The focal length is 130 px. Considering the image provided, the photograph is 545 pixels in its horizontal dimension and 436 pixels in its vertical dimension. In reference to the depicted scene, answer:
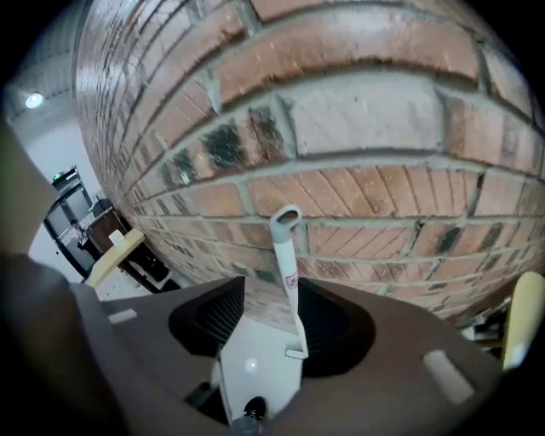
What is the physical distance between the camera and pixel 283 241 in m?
0.13

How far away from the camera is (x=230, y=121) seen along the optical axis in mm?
98

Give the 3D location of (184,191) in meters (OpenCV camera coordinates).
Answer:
(-0.143, -0.041, 0.185)

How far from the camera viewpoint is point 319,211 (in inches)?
4.71

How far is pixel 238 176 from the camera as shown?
5.13 inches

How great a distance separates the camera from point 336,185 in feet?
0.33

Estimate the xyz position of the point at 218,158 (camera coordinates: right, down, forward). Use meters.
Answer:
(-0.057, -0.062, 0.126)

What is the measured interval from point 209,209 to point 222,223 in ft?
0.10

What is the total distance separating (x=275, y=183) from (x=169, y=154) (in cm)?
16.9

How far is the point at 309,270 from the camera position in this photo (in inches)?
7.22

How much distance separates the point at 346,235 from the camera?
123mm

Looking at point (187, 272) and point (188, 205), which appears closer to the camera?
point (188, 205)

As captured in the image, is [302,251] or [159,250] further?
[159,250]

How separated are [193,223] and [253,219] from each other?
155 mm

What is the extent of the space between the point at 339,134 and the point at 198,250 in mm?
385

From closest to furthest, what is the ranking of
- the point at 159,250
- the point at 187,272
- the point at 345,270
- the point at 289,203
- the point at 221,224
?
the point at 289,203
the point at 345,270
the point at 221,224
the point at 187,272
the point at 159,250

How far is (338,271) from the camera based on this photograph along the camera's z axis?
162mm
